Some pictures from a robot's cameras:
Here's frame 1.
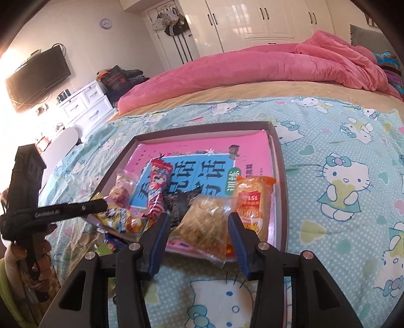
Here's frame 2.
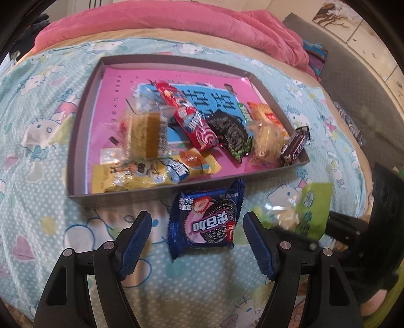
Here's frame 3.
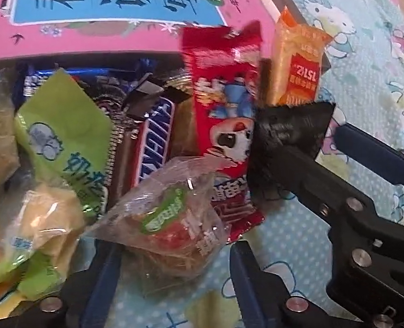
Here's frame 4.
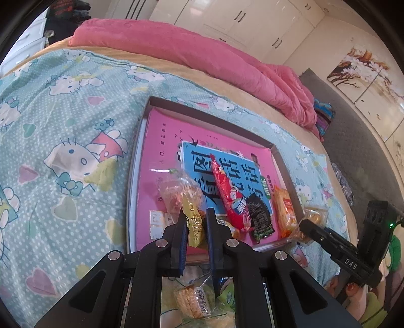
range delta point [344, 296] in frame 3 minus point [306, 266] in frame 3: -94 mm
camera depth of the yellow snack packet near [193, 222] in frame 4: 116 mm
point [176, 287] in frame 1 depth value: 142 mm
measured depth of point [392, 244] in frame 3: 90 mm
